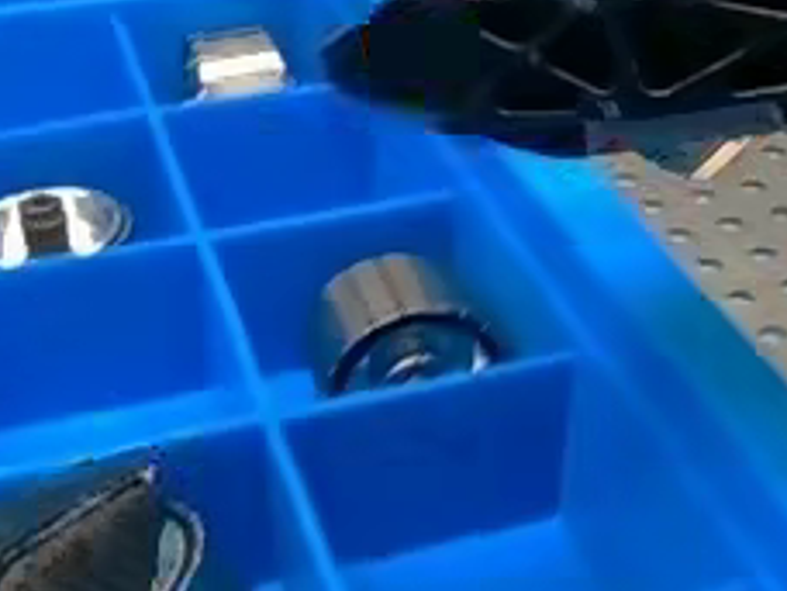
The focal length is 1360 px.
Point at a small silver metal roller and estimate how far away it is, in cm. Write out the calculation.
Location: (391, 326)
Endpoints: (316, 332), (469, 307)
Span in pixels = √((469 - 316)² + (332 - 307)²) = 155 px
Actual span ≈ 2.7 cm
Distance from the camera = focal length × actual span / span in pixels = 1360 × 2.7 / 155 = 23.7 cm
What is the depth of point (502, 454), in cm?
22.9
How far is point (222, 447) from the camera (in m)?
0.21
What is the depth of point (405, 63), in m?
0.15
